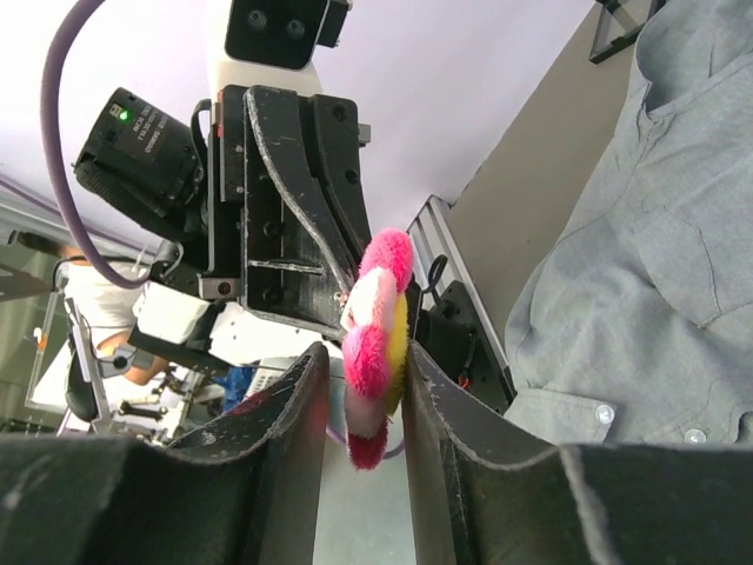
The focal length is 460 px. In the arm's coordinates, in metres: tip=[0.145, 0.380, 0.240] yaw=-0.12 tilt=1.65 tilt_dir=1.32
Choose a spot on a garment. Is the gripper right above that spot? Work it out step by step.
Garment: at (628, 336)
Where the gripper would land: (734, 495)
Error right in the image ≈ -0.006 m
Error up in the image ≈ 0.108 m
Image right, in the arm's axes = (cos(yaw), sin(yaw)) = (cos(-0.12), sin(-0.12)) = (0.993, -0.120)
Image up, in the arm's axes = (-sin(yaw), cos(yaw)) = (0.120, 0.993)
Move = error right * image right + error up * image up = -0.006 * (0.993, -0.120) + 0.108 * (0.120, 0.993) = (0.007, 0.108) m
Target = tip + move = (0.145, 0.380) + (0.007, 0.108) = (0.152, 0.488) m
Distance to move = sqrt(0.007^2 + 0.108^2) = 0.108 m
Lined up (within 0.02 m)? 0.108 >= 0.02, so no
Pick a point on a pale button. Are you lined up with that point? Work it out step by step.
Pale button: at (605, 412)
Where the gripper would land: (734, 495)
Error right in the image ≈ -0.044 m
Error up in the image ≈ 0.070 m
Image right, in the arm's axes = (cos(yaw), sin(yaw)) = (cos(-0.12), sin(-0.12)) = (0.993, -0.120)
Image up, in the arm's axes = (-sin(yaw), cos(yaw)) = (0.120, 0.993)
Move = error right * image right + error up * image up = -0.044 * (0.993, -0.120) + 0.070 * (0.120, 0.993) = (-0.035, 0.075) m
Target = tip + move = (0.145, 0.380) + (-0.035, 0.075) = (0.110, 0.455) m
Distance to move = sqrt((-0.035)^2 + 0.075^2) = 0.083 m
Lined up (within 0.02 m)? 0.083 >= 0.02, so no
